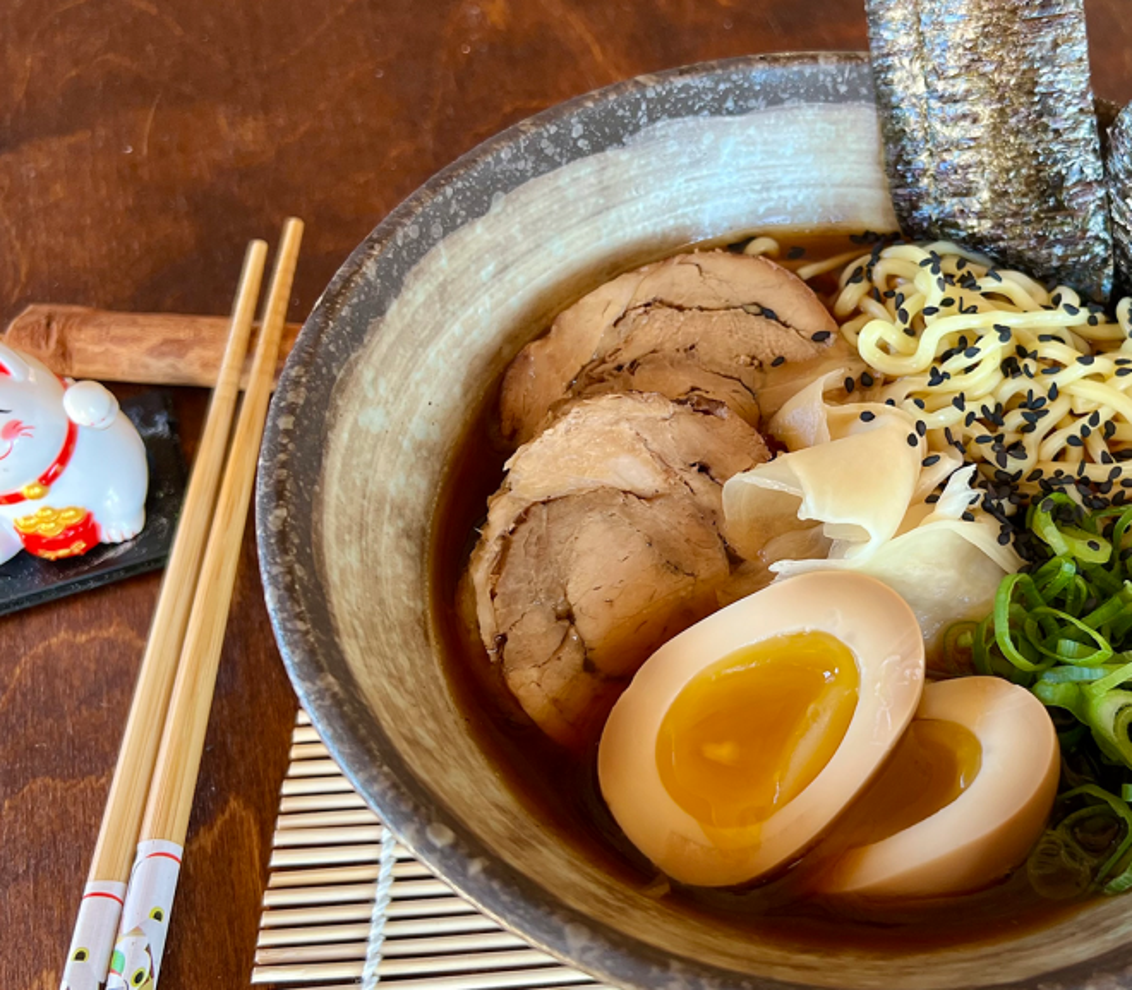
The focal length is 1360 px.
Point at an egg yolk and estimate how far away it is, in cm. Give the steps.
Position in the image: (757, 728)
Endpoints: (676, 802), (848, 647)
Size in the image = sqrt((848 - 676)**2 + (802 - 647)**2) = 232 px
Physical size ~ 3.6 cm
Distance = focal length * physical size / size in the image = 1360 * 3.6 / 232 = 21.1 cm
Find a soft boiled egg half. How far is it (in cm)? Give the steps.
Position in the image: (760, 726)
Endpoints: (630, 839), (901, 599)
Size in the image = sqrt((901 - 630)**2 + (839 - 599)**2) = 362 px
Physical size ~ 5.7 cm
Distance = focal length * physical size / size in the image = 1360 * 5.7 / 362 = 21.4 cm
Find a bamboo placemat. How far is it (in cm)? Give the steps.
Position in the image: (373, 903)
Endpoints: (276, 834), (613, 989)
Size in the image = sqrt((613 - 276)**2 + (989 - 834)**2) = 371 px
Physical size ~ 6.1 cm
Distance = focal length * physical size / size in the image = 1360 * 6.1 / 371 = 22.4 cm
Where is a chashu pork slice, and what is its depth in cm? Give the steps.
Position in the image: (604, 549)
Endpoints: (522, 704), (683, 405)
Size in the image = sqrt((683 - 522)**2 + (704 - 405)**2) = 340 px
Physical size ~ 5.9 cm
Distance = focal length * physical size / size in the image = 1360 * 5.9 / 340 = 23.6 cm
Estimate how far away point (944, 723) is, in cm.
21.4
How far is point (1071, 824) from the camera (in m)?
0.21
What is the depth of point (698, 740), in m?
0.21
